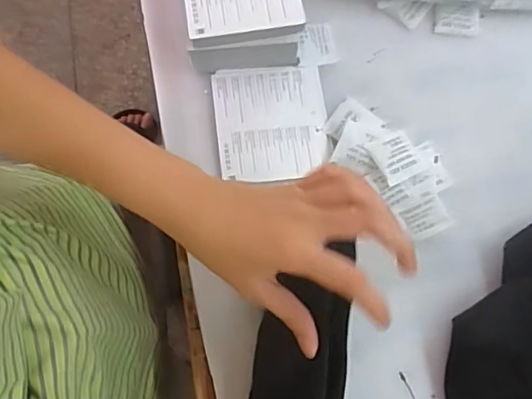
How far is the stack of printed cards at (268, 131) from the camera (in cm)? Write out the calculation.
Edges: (214, 121), (326, 121)
True size ≈ 9.5 cm
Size in the image = 326 - 214 = 112 px
Focal length ≈ 540 px
Distance from the camera = focal length · true size / size in the image = 540 · 9.5 / 112 = 45.8 cm
